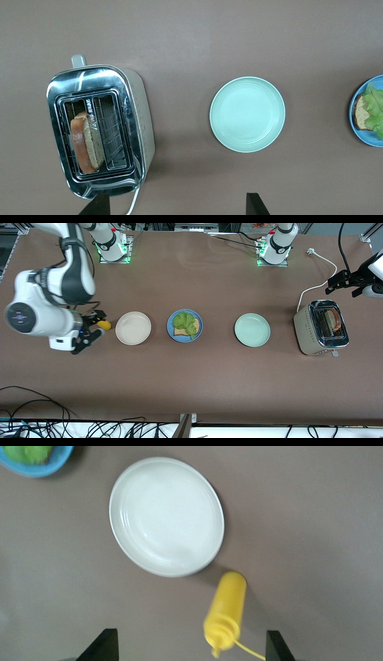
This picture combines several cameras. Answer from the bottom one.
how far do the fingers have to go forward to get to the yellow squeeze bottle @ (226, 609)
Approx. 17.8 cm
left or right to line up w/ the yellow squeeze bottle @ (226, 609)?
Right
